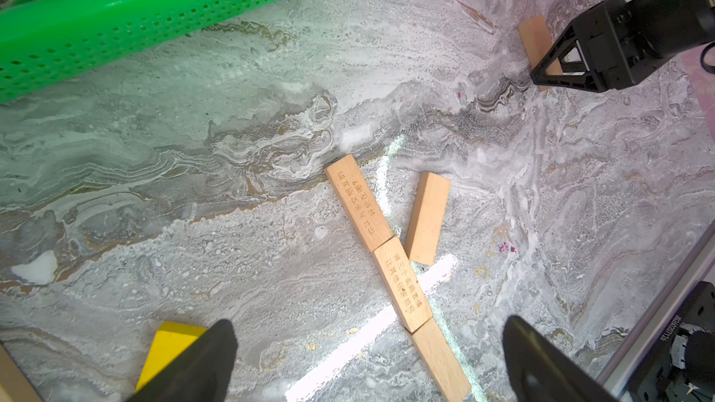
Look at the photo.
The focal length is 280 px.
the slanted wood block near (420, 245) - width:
3cm
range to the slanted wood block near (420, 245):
24cm
